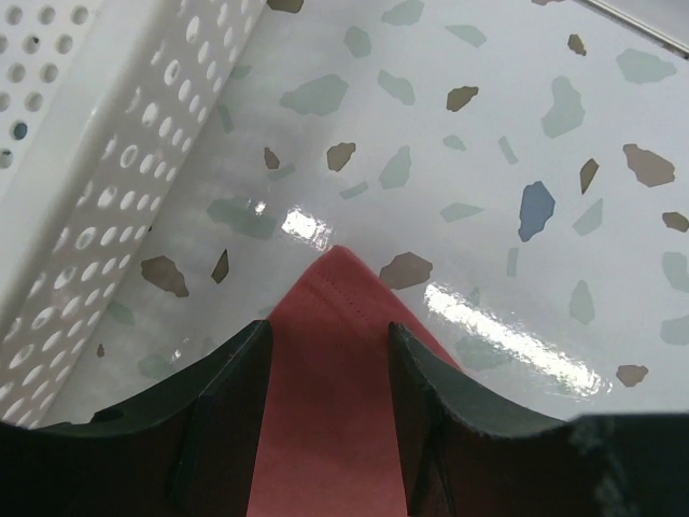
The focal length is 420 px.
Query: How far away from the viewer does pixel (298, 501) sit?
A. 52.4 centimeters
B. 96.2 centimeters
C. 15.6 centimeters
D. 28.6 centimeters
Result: C. 15.6 centimeters
